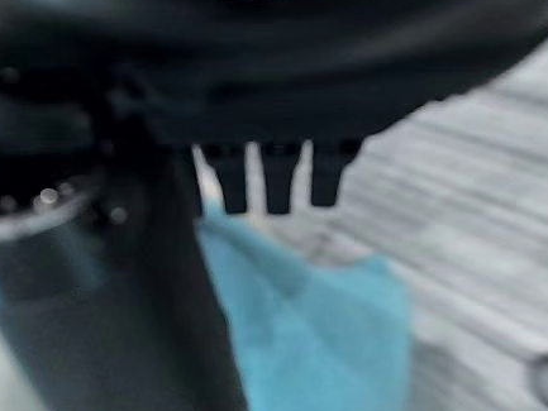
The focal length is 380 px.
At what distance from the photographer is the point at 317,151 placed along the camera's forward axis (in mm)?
108

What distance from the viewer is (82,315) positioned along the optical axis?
0.199ft

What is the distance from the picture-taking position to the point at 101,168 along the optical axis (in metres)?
0.061

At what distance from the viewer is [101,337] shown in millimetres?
64

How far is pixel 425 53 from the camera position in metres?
0.052

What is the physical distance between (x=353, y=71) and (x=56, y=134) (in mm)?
45

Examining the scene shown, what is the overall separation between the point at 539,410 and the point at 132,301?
57.6 centimetres

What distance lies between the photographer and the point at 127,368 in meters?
0.068

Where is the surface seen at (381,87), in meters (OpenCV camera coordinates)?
(0.016, -0.017, 0.057)

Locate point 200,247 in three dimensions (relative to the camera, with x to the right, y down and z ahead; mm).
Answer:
(-15, 9, 80)

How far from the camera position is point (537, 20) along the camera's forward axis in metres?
0.054

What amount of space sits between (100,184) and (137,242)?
0.035 ft

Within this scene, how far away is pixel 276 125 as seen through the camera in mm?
63

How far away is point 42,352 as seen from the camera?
0.063m

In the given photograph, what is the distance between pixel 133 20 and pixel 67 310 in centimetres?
4.4

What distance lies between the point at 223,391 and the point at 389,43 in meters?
0.075

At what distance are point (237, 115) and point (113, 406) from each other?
5.8 centimetres

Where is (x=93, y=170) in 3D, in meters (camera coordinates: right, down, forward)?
(-0.029, -0.006, 0.061)
